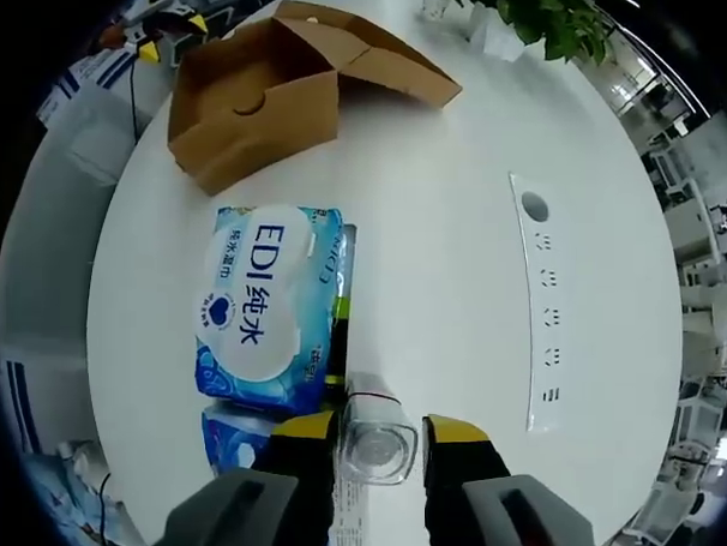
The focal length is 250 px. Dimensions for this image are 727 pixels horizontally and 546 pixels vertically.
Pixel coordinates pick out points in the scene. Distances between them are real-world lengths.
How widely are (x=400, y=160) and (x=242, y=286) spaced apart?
0.645ft

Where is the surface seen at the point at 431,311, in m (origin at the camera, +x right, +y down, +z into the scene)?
(0.057, 0.032, 0.207)

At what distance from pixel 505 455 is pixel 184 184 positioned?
0.459 meters

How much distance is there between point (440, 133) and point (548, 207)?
159 mm

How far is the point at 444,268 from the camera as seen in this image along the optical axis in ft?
0.713

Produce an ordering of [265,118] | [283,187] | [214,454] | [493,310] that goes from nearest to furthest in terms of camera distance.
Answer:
[214,454] < [265,118] < [493,310] < [283,187]

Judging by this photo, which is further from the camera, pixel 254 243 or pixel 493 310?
pixel 493 310

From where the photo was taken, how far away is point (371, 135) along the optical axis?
9.95 inches

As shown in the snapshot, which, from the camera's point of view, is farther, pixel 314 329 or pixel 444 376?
pixel 444 376

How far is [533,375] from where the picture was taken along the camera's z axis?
0.639 ft

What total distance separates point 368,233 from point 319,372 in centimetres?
12.4

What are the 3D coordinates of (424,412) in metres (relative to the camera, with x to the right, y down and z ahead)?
(0.050, 0.116, 0.186)

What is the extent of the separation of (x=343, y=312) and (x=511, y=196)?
222 millimetres

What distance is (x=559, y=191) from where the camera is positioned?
9.98 inches

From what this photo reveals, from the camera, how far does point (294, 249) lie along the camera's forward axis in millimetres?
149

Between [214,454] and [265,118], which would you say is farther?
[265,118]

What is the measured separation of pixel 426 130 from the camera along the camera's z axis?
0.259 m

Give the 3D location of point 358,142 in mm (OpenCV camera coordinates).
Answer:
(-8, -142, 249)

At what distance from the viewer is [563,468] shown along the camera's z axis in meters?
0.163

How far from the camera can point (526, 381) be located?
19.3cm

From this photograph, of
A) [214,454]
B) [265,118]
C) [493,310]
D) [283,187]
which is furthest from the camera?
[283,187]

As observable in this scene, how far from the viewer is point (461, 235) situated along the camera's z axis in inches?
8.91

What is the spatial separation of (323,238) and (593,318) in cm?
31.8
